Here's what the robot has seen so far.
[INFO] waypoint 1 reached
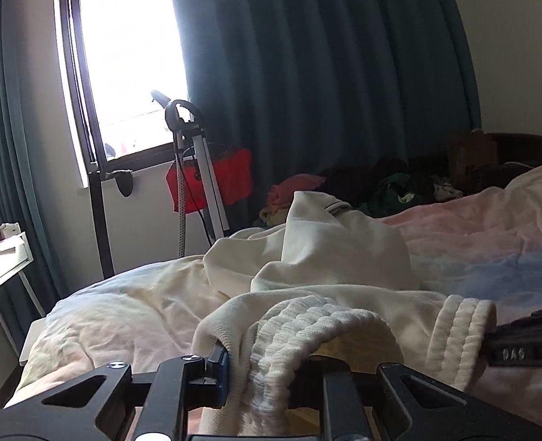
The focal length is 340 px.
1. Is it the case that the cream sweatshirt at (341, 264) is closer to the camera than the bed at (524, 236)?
Yep
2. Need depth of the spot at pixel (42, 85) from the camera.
Roughly 1.47m
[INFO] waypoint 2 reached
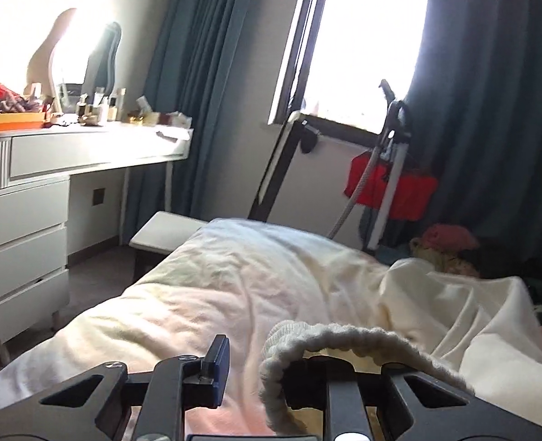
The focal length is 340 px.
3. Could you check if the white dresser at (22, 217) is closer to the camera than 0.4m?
Nope
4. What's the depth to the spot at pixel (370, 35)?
Roughly 1.62m
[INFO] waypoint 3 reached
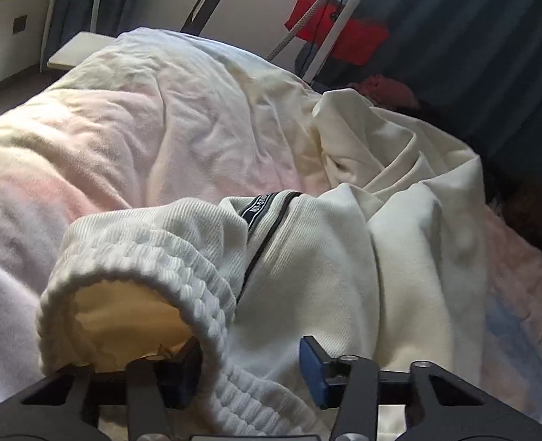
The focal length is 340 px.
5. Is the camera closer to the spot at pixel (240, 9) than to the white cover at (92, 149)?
Nope
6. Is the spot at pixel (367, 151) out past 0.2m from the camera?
Yep
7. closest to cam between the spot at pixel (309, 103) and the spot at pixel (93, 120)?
The spot at pixel (93, 120)
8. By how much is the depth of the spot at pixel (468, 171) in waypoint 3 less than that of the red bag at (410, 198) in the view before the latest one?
0.84m
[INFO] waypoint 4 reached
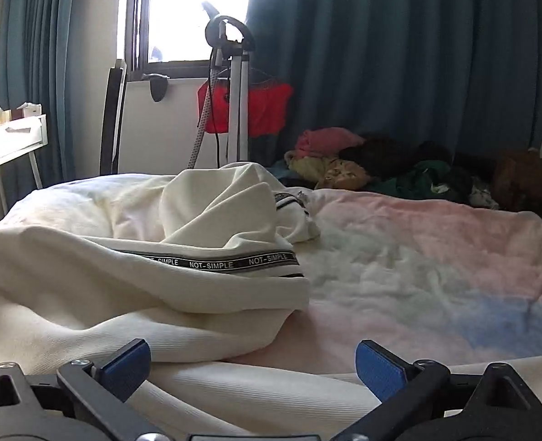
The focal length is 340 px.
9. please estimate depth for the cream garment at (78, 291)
Roughly 0.25m
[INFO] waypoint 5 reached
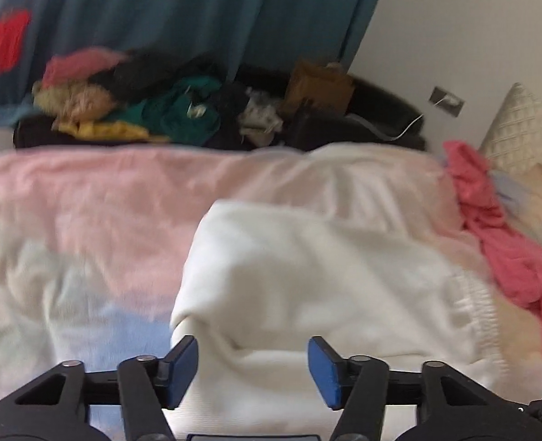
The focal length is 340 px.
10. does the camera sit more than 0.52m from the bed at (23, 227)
Nope
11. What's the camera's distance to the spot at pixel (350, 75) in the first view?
Roughly 1.69m
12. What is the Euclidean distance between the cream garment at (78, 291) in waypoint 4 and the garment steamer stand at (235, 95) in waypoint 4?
Roughly 0.91m
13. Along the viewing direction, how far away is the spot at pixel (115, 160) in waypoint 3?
Roughly 0.26m
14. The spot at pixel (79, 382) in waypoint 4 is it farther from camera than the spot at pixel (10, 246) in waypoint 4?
Nope
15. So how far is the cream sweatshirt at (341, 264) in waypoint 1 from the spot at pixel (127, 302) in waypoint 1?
Roughly 0.34m
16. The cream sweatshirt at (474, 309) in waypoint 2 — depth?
Roughly 0.42m
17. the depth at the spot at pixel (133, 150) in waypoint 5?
Roughly 0.45m
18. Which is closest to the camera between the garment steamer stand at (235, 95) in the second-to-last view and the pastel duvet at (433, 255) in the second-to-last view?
The pastel duvet
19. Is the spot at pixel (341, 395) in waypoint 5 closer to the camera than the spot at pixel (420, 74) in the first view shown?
Yep
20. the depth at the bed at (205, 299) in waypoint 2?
Roughly 0.40m
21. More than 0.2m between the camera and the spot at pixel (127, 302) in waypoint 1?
Yep
